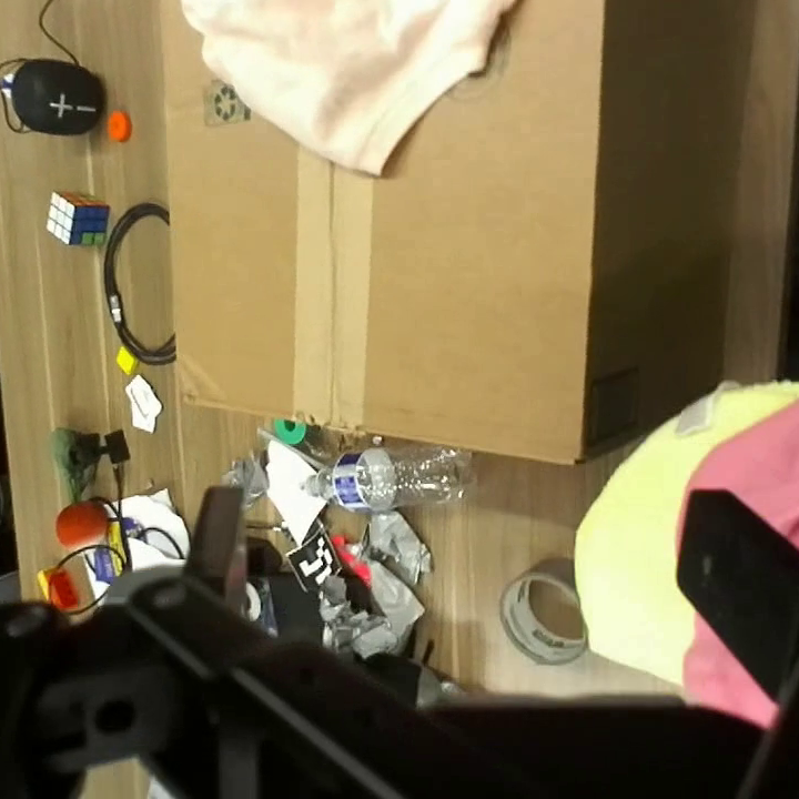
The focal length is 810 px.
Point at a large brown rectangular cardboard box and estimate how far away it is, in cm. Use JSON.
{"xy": [464, 301], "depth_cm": 49.0}
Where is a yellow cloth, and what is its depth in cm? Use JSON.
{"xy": [636, 608], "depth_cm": 35.0}
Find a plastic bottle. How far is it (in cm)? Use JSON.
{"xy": [380, 478], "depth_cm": 83.6}
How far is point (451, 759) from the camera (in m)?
0.075
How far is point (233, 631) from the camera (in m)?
0.106
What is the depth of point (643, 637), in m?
0.357
